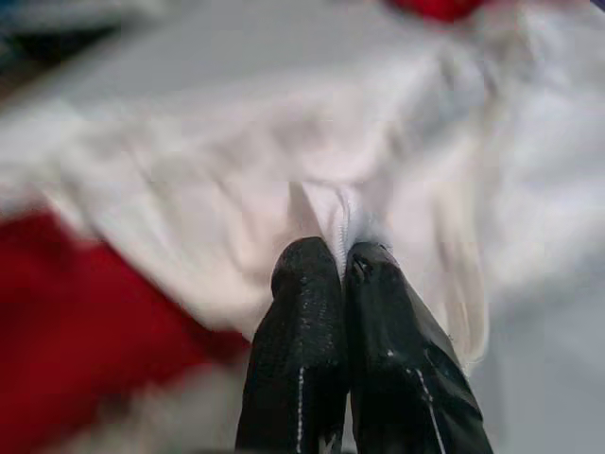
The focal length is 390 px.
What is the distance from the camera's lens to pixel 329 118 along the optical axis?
0.271m

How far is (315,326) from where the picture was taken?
6.2 cm

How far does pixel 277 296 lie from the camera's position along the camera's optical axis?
0.233 feet

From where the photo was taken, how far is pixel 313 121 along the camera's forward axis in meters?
0.272

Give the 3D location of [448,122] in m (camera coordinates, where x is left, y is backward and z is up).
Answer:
(-0.095, -0.248, 0.072)

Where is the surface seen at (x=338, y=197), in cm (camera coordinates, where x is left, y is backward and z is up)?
(-0.9, -9.9, 0.9)

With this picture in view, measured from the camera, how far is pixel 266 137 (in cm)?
26.7

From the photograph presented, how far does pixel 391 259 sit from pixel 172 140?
0.798 ft

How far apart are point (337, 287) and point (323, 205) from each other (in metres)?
0.030

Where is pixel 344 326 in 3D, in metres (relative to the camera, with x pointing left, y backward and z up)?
(-0.007, -0.066, -0.017)

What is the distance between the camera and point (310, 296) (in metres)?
0.067

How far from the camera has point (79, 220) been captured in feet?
0.694

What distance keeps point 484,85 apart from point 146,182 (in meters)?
0.242

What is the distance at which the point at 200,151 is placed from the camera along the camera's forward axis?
264mm

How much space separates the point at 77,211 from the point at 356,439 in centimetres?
21.4

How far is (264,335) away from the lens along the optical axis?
6.5 centimetres
